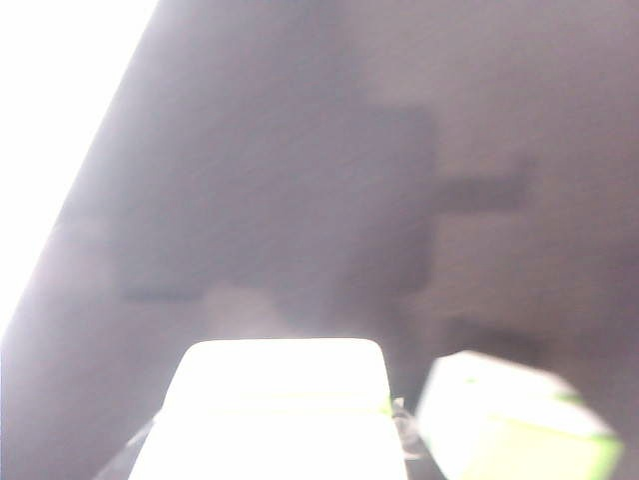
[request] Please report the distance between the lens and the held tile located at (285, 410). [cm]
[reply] 8.4 cm.
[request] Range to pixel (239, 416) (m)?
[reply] 0.083 m.
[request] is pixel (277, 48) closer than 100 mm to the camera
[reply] No.
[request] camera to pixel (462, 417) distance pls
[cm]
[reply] 15.0 cm.
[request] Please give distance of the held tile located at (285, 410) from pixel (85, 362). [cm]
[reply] 12.5 cm.
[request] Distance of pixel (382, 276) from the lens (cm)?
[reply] 17.2 cm.
